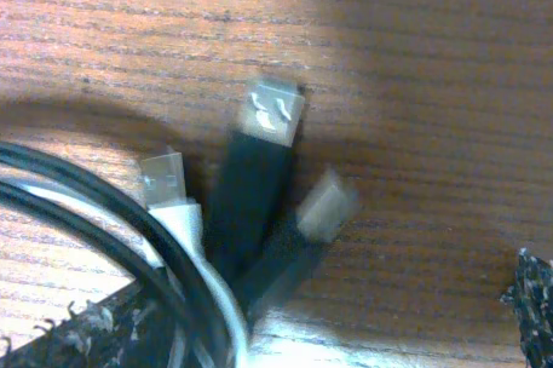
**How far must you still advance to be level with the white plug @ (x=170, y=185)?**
0.5 inches

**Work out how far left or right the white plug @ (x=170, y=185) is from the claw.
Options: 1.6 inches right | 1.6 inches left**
1.6 inches left

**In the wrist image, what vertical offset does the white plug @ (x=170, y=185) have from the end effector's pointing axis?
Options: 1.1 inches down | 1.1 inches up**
1.1 inches up

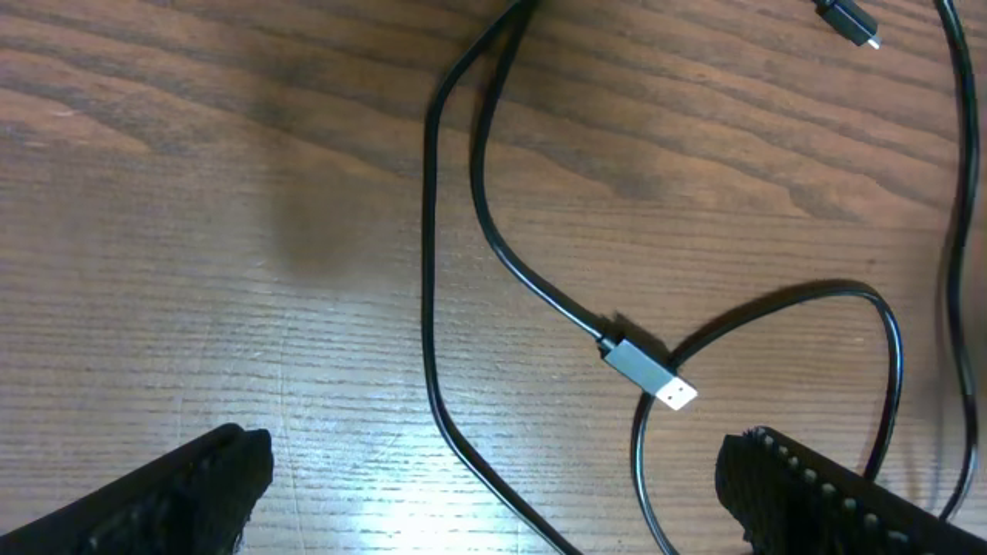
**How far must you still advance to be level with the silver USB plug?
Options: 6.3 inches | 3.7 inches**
3.7 inches

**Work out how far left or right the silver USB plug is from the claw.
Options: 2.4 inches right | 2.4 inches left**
2.4 inches right

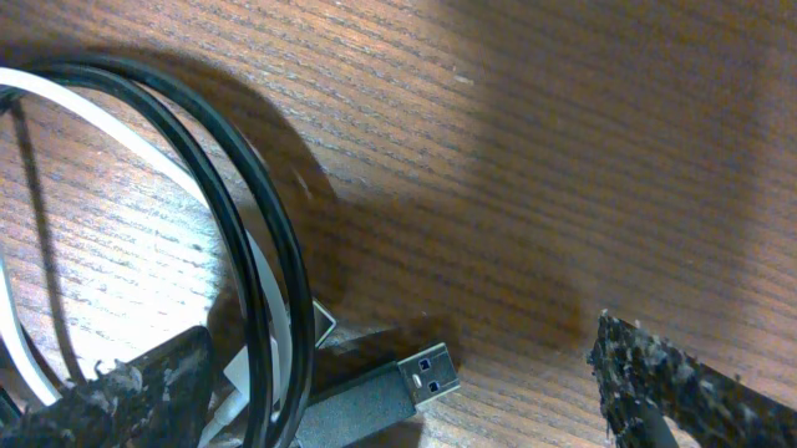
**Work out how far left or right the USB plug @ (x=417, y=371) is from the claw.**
0.2 inches right

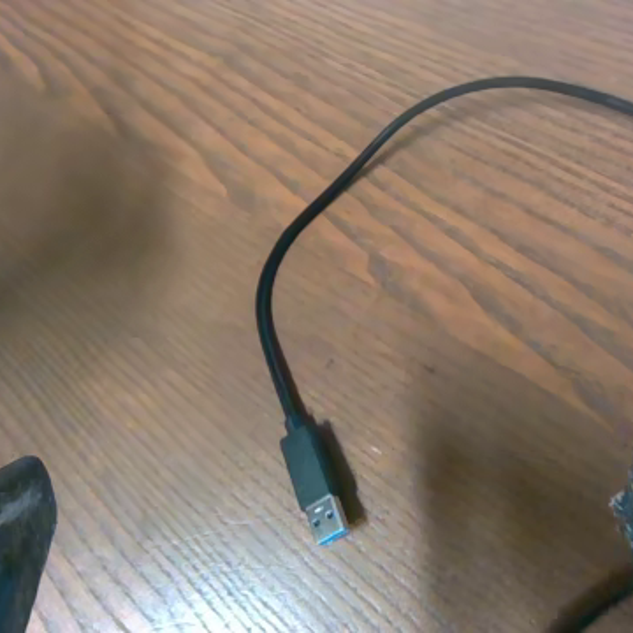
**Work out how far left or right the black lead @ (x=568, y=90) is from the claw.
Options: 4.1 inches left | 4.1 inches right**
4.1 inches right

